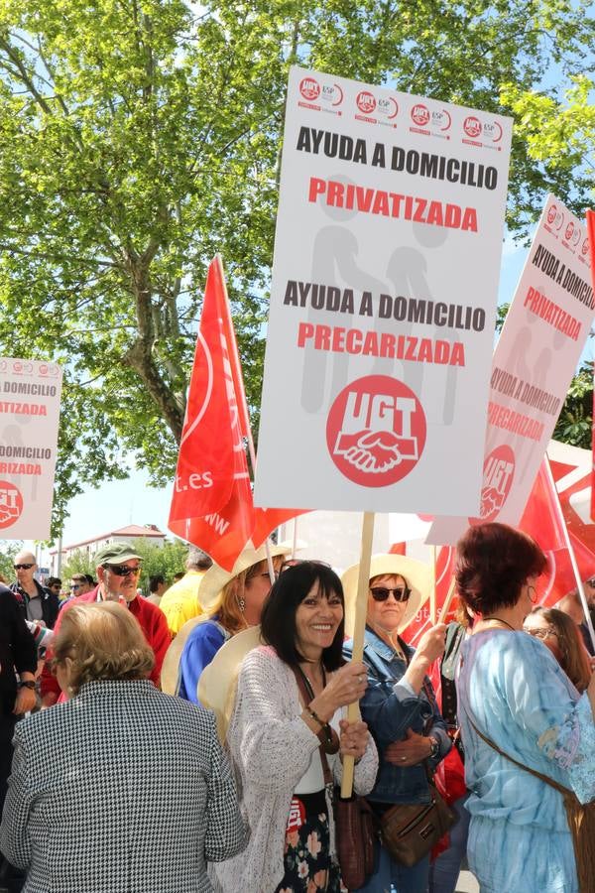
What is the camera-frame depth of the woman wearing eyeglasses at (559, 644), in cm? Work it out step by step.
Edge pixels: (529, 614), (589, 683)
Physical size parallel to the image plane ≈ 39.4 cm
Apparent size = sqrt((589 - 529)^2 + (683 - 614)^2) = 91 px
Focal length ≈ 1110 px
Distance = focal length * physical size / apparent size = 1110 * 39.4 / 91 = 480.6 cm
